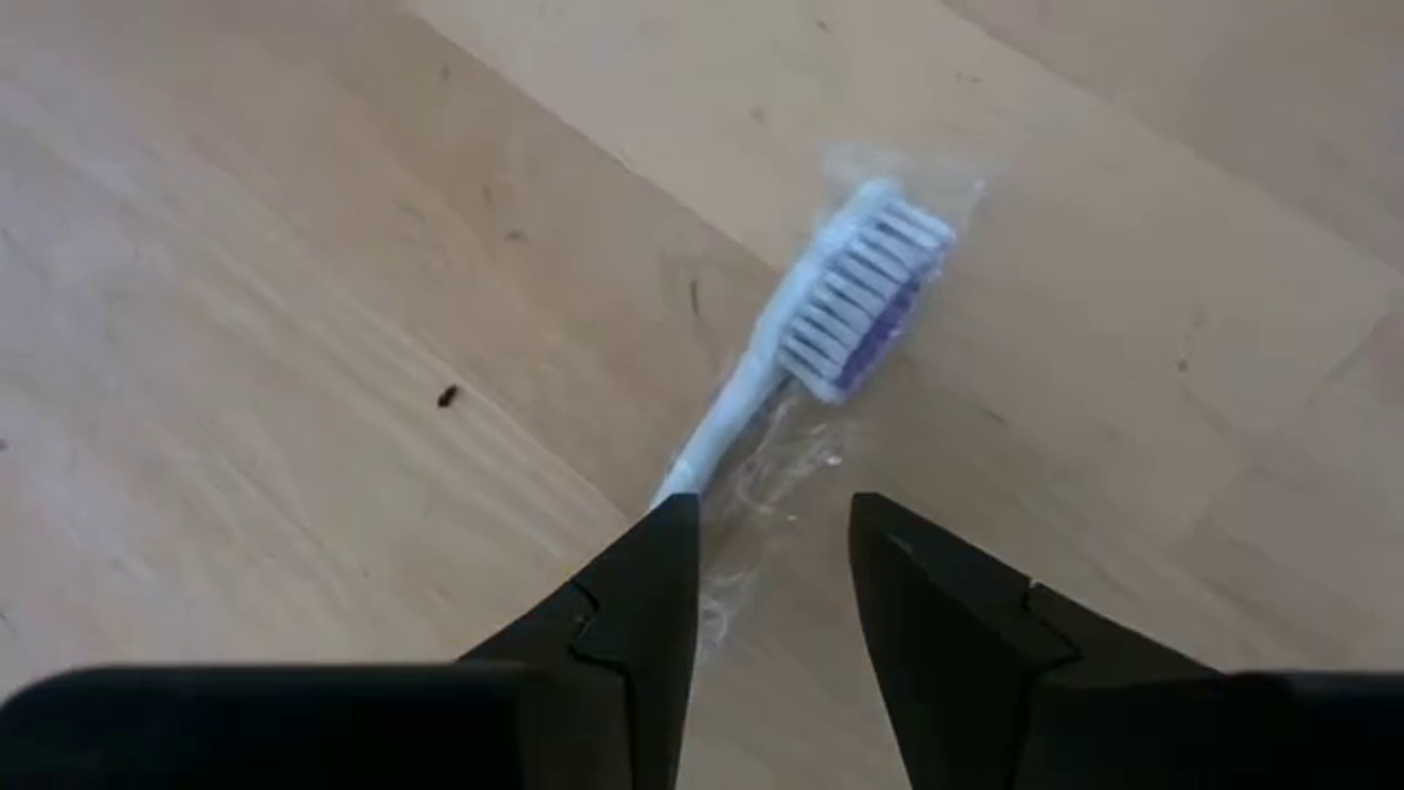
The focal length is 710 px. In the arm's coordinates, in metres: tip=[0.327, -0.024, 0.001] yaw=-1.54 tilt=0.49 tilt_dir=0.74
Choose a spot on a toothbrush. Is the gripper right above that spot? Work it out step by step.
Toothbrush: at (836, 317)
Where the gripper would land: (784, 510)
Offset right in the picture ≈ 0.010 m
Offset up in the picture ≈ 0.031 m
Picture right, in the arm's axes = (cos(yaw), sin(yaw)) = (cos(-1.54), sin(-1.54)) = (0.031, -1.000)
Picture up, in the arm's axes = (-sin(yaw), cos(yaw)) = (1.000, 0.031)
Move = offset right × picture right + offset up × picture up = 0.010 × (0.031, -1.000) + 0.031 × (1.000, 0.031) = (0.031, -0.009) m
Target = tip + move = (0.327, -0.024) + (0.031, -0.009) = (0.358, -0.033) m
Distance to move = √(0.031² + (-0.009)²) = 0.032 m
Lined up (within 0.02 m)? 0.032 ≥ 0.02, so no
